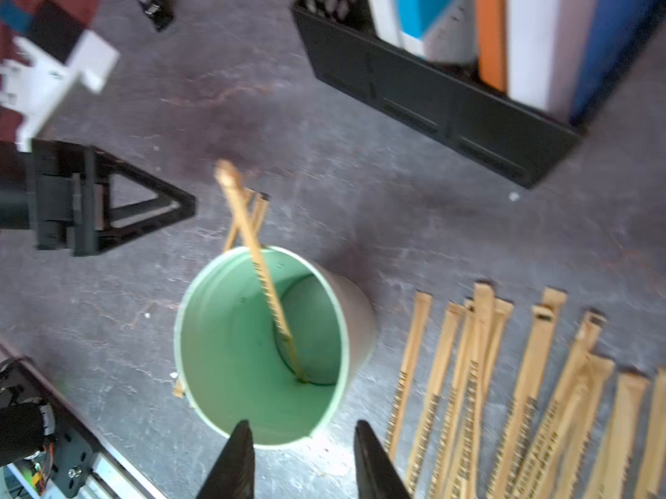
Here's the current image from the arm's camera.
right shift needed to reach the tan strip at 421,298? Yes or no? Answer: Yes
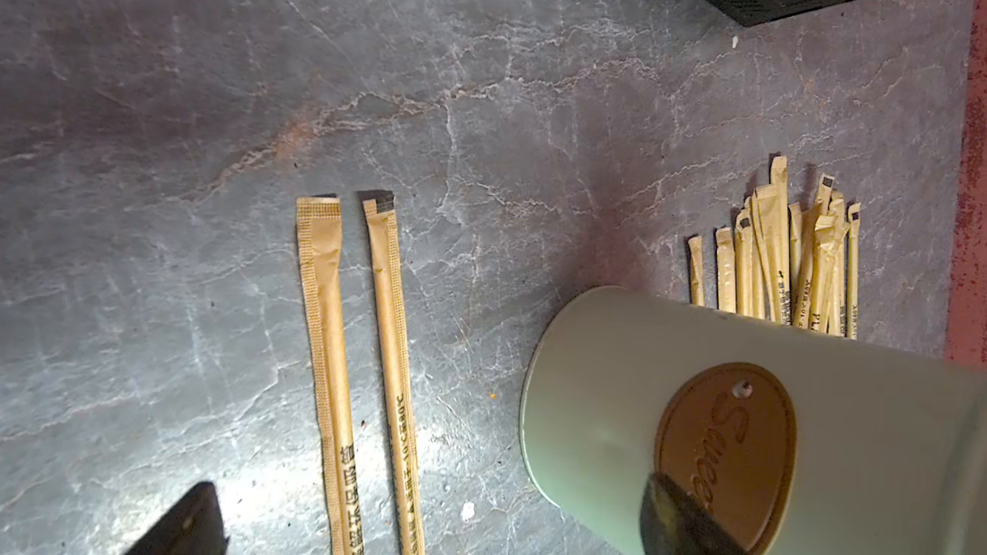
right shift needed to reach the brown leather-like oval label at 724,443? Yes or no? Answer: Yes
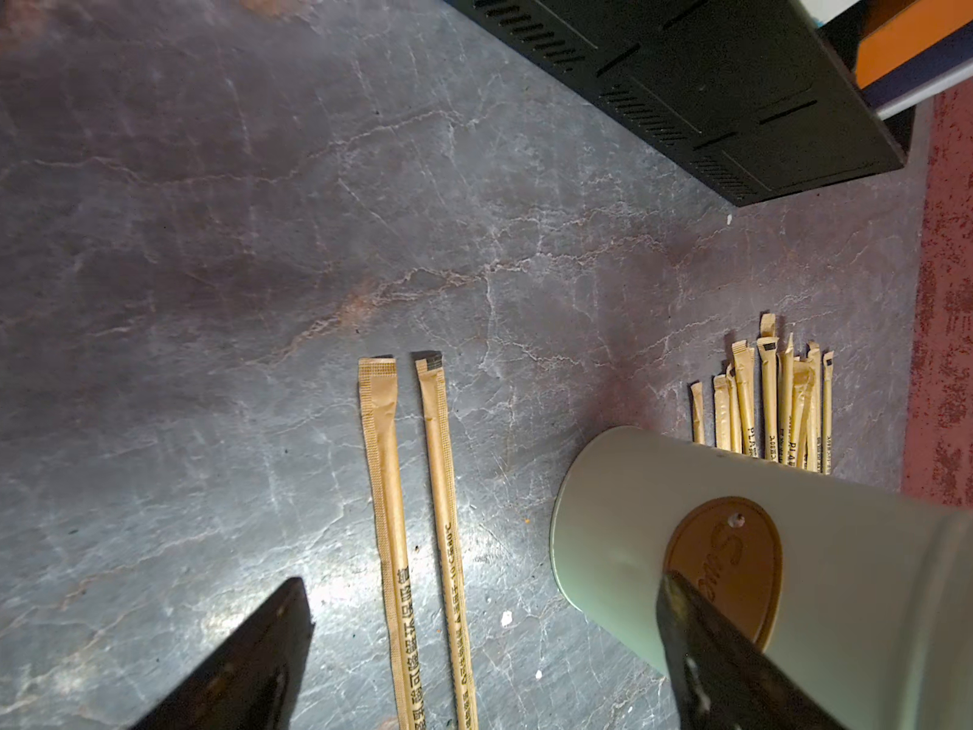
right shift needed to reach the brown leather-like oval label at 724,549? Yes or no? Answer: Yes
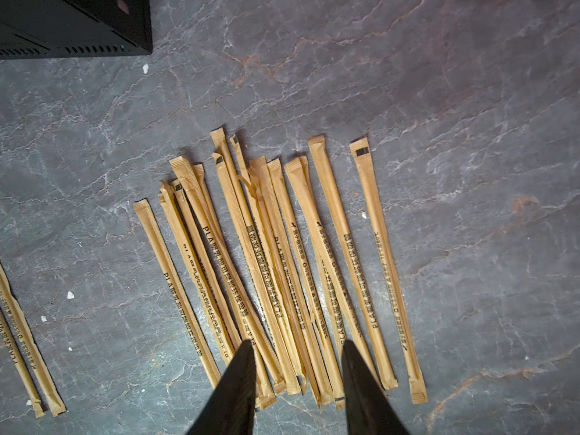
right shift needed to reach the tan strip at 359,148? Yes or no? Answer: Yes
